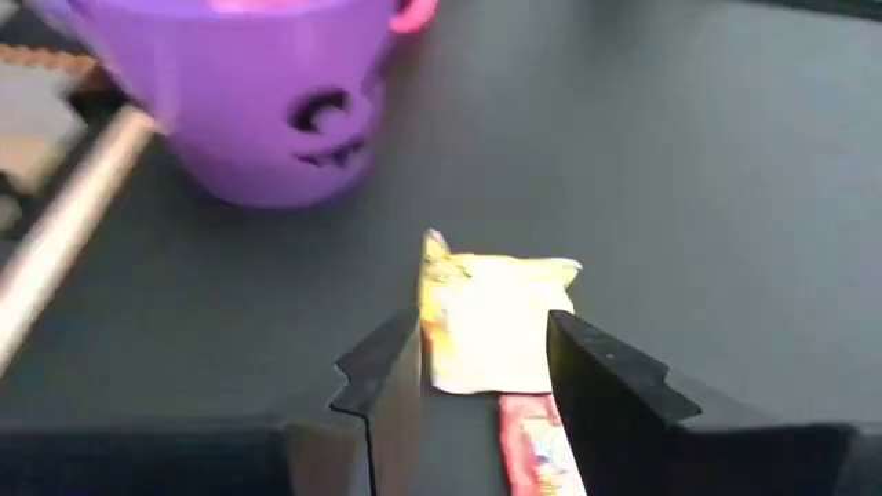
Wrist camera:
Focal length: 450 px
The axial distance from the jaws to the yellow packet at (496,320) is 8.3 cm.
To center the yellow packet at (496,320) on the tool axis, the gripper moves 1.3 cm to the right and 4.5 cm down.
